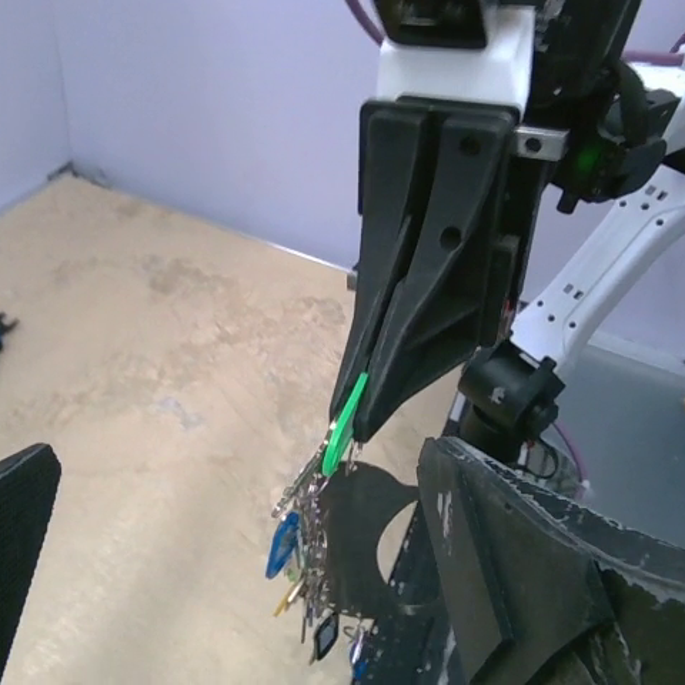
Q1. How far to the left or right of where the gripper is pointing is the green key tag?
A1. Right by 3.1cm

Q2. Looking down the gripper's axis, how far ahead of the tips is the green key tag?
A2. Around 4.4cm

